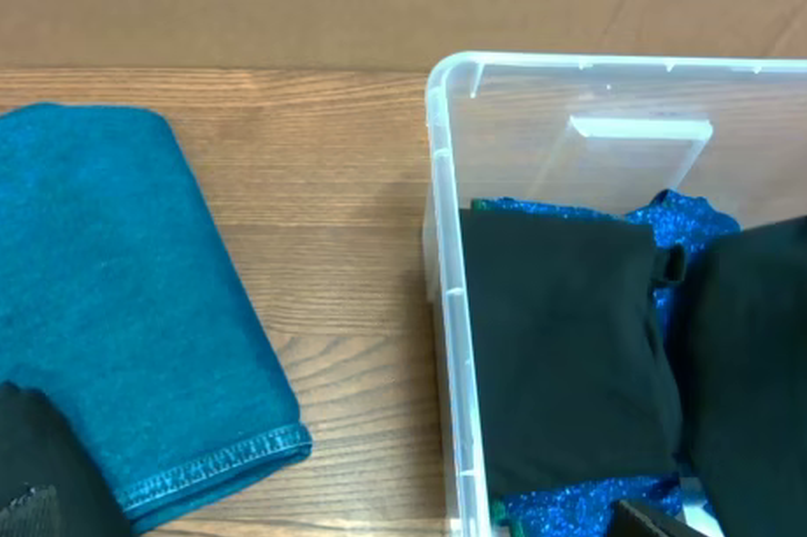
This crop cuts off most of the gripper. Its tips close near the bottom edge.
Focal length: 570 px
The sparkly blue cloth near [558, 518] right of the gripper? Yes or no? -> Yes.
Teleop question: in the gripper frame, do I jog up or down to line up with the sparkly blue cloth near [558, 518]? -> down
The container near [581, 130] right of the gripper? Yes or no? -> Yes.
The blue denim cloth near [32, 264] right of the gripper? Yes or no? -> No.
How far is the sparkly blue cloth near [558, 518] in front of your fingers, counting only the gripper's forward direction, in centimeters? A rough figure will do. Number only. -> 16
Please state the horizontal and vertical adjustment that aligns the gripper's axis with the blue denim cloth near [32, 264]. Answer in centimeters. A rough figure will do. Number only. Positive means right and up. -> -18, -5
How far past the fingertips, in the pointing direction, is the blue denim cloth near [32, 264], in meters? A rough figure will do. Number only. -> 0.26
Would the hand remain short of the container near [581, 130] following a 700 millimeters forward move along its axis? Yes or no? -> No.
